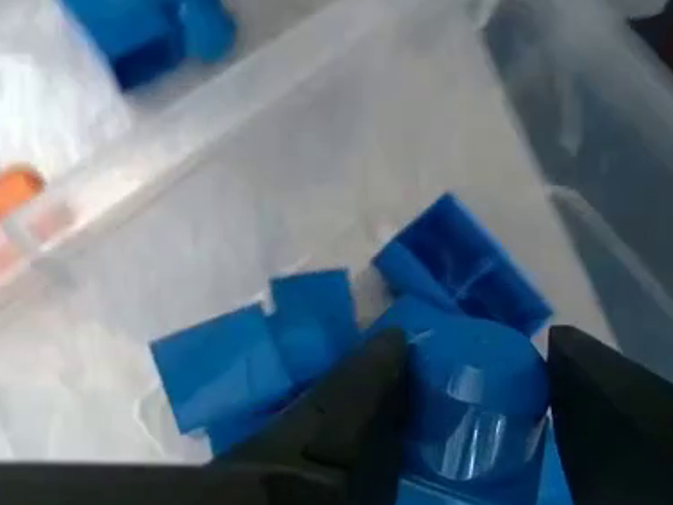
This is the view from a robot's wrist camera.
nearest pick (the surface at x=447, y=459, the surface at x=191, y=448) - The surface at x=447, y=459.
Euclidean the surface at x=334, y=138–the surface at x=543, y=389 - 0.211 metres.
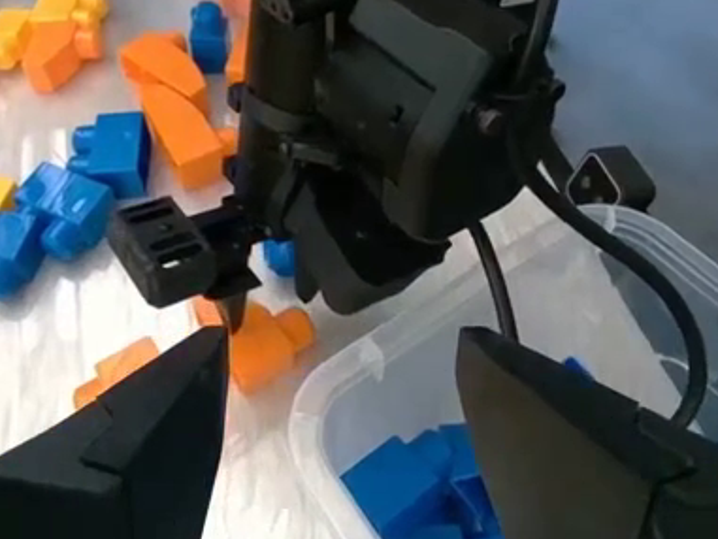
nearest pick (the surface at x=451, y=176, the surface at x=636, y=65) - The surface at x=451, y=176.
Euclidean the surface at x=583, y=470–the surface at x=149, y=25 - 0.605 metres.
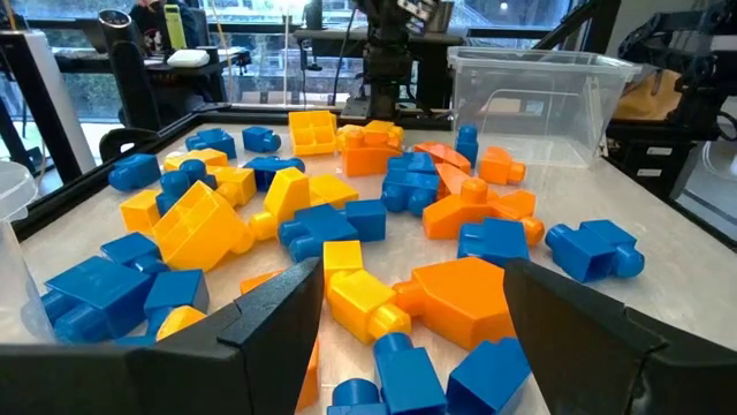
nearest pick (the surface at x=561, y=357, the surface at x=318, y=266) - The surface at x=561, y=357.
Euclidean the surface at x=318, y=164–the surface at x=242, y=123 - 0.279 metres.
